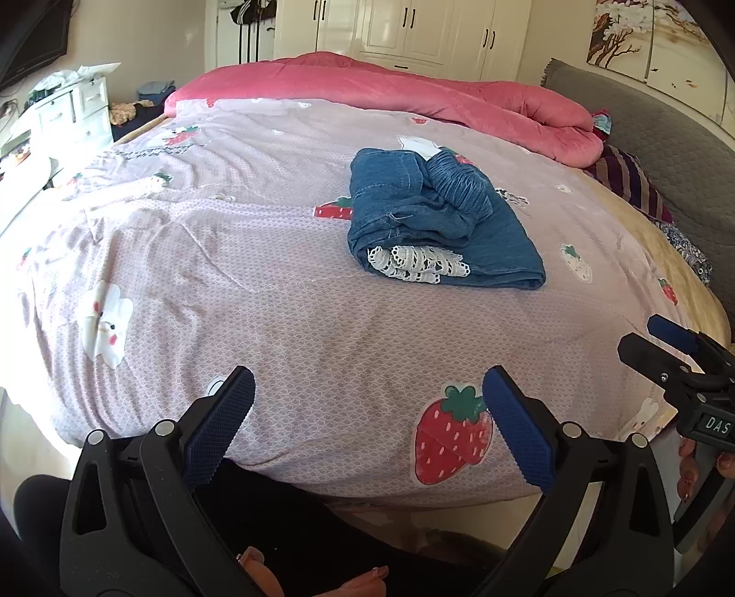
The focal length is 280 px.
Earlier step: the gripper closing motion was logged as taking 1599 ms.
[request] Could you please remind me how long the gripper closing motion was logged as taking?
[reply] The gripper closing motion was logged as taking 1599 ms.
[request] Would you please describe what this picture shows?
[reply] The picture shows a bedroom seen from behind a gripper's two open jaws, with a folded blue garment lying on a bed and white cabinets in the background.
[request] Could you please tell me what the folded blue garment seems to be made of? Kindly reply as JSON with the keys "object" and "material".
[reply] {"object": "folded blue garment", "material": "denim"}
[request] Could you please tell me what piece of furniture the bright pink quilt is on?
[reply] The bright pink quilt is on the bed.
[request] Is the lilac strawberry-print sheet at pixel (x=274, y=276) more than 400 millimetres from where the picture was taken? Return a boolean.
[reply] false
